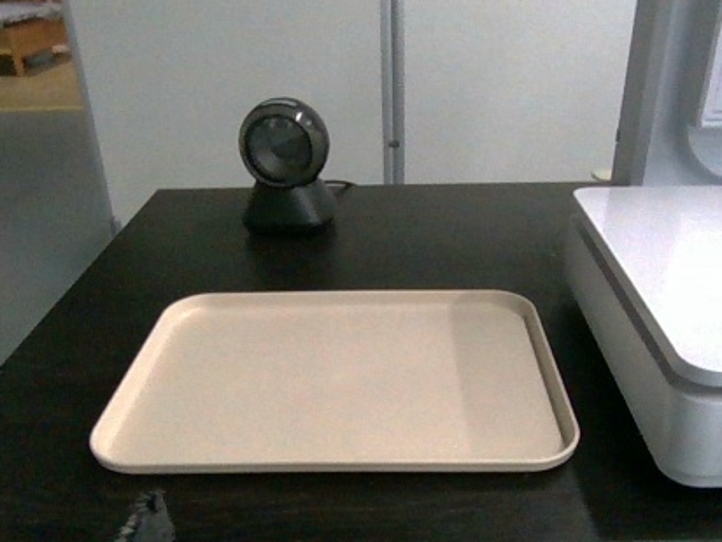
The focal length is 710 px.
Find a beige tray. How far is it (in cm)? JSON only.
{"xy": [277, 381], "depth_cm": 50.8}
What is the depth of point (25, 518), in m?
0.397
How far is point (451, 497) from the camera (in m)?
0.405
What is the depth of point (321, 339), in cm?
55.4
